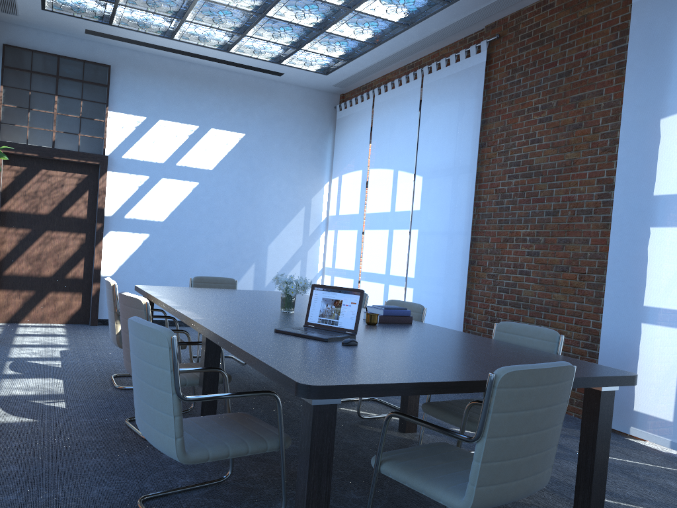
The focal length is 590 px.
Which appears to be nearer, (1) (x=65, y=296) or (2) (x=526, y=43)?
(2) (x=526, y=43)

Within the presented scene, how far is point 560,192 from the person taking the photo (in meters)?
5.54

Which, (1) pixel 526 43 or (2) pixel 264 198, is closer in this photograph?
(1) pixel 526 43

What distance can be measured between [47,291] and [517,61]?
6.78 meters

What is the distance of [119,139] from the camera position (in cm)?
846

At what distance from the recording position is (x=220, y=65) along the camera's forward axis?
29.0 feet

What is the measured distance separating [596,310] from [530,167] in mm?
1638

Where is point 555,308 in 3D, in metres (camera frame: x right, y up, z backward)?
(2.05, -0.29, -5.52)

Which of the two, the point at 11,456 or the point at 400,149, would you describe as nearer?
the point at 11,456

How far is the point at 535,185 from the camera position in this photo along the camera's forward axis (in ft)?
19.1

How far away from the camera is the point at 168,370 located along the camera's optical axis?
94.6 inches

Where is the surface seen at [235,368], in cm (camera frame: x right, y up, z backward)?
(-109, -96, -623)

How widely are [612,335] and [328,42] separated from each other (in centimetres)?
504

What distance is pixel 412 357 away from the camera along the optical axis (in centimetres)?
284

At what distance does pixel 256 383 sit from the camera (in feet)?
18.3

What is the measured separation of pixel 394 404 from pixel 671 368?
7.22 ft

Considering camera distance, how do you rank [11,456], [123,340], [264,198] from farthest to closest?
[264,198] → [123,340] → [11,456]

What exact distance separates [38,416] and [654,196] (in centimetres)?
487

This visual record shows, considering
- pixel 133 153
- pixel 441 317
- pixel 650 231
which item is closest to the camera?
pixel 650 231

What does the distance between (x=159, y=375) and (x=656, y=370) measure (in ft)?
12.5

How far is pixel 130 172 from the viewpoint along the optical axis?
8.55 m

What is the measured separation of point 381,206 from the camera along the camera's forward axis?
837 cm

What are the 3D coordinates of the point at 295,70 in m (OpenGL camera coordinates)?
(-0.64, 3.11, -8.81)
